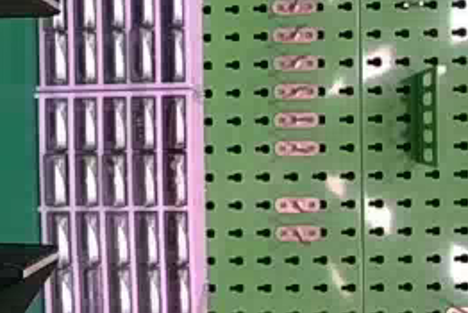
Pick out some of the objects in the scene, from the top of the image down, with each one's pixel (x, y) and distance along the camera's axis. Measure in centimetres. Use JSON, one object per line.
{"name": "pink plastic clip", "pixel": [286, 34], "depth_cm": 68.0}
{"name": "pink plastic clip", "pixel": [284, 63], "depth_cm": 68.0}
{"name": "pink plastic clip", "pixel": [286, 92], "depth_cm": 67.9}
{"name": "pink plastic clip", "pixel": [283, 120], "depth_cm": 67.9}
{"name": "pink plastic clip", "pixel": [286, 149], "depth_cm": 67.9}
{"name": "pink plastic clip", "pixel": [286, 204], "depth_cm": 68.0}
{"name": "pink plastic clip", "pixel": [300, 233], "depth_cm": 67.8}

